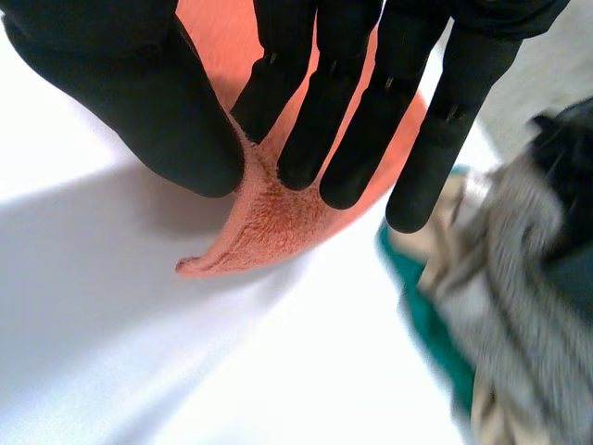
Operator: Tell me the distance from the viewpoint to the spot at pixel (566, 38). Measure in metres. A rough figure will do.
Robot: about 0.47 m
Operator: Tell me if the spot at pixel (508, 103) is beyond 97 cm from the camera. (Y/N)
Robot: N
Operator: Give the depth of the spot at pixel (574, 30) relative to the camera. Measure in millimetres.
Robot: about 467 mm
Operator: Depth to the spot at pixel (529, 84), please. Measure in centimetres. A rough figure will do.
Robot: about 52 cm
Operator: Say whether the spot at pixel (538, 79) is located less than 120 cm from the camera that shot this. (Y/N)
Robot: Y
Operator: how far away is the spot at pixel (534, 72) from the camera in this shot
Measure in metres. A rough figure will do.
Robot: about 0.51 m
